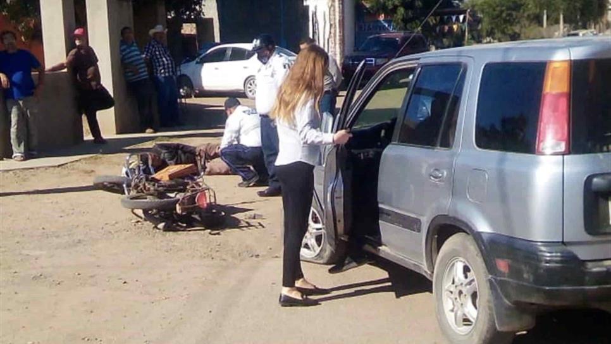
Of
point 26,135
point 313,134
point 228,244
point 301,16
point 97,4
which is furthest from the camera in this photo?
point 301,16

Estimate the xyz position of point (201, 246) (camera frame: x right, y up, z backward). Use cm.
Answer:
(-96, -69, -928)

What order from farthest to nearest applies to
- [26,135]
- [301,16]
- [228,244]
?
[301,16] > [26,135] > [228,244]

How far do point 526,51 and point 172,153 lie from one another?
6.51 meters

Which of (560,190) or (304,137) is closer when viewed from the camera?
(560,190)

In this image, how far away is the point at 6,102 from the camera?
1381cm

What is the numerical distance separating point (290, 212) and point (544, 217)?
2262 mm

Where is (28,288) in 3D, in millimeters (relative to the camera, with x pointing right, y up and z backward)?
(-2253, -948, -8172)

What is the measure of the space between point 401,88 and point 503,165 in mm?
2909

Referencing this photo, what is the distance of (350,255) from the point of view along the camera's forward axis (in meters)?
7.65

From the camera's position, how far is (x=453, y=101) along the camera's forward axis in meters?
6.15

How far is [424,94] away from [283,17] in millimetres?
32470

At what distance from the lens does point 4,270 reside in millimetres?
8664

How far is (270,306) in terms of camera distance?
7.38 meters

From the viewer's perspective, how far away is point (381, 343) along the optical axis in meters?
6.44

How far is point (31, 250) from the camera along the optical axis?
30.7 ft

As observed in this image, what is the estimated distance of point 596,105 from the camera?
17.3 ft

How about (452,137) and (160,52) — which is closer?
(452,137)

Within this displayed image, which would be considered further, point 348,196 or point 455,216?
point 348,196

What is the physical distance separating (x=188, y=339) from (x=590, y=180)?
9.71 feet

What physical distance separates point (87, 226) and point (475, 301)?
17.8ft

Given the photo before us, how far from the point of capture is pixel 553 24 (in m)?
29.9

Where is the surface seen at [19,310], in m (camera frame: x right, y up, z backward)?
(-2.16, -1.05, -7.61)
